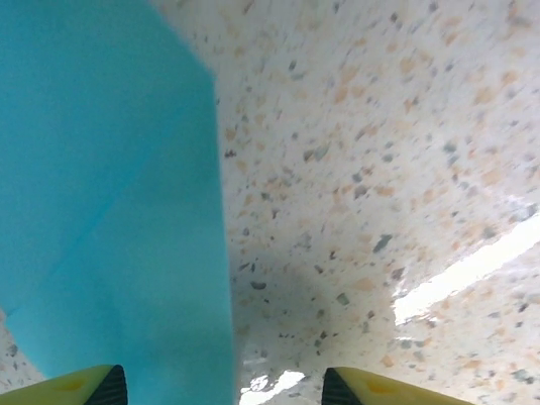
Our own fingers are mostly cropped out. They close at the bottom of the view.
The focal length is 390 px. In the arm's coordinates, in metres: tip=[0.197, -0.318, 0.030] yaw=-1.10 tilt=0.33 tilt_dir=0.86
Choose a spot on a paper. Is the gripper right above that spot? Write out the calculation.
Paper: at (97, 202)
Going straight down, the gripper lands at: (232, 348)
Offset right in the picture: about -0.038 m
Offset up in the picture: about 0.042 m
Picture right, in the arm's axes = (cos(yaw), sin(yaw)) = (cos(-1.10), sin(-1.10)) = (0.454, -0.891)
Picture up, in the arm's axes = (-sin(yaw), cos(yaw)) = (0.891, 0.454)
Move = offset right * picture right + offset up * picture up = -0.038 * (0.454, -0.891) + 0.042 * (0.891, 0.454) = (0.020, 0.053) m
New position = tip + move = (0.197, -0.318) + (0.020, 0.053) = (0.217, -0.265) m
Distance to move = sqrt(0.020^2 + 0.053^2) = 0.057 m
Lined up (within 0.02 m)? 0.057 >= 0.02, so no
